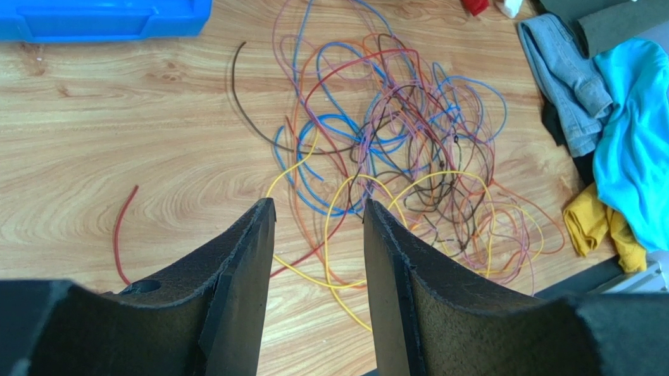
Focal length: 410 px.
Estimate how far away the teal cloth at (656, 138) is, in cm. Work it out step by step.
Real span ~ 30.2 cm
Opposite edges: (656, 43), (656, 249)
Apparent span = 249 - 43 = 206 px
Distance from the camera = focal length * real span / apparent span = 410 * 30.2 / 206 = 60.1 cm
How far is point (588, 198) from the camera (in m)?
0.586
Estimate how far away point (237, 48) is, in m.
0.361
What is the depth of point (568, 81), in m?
0.604
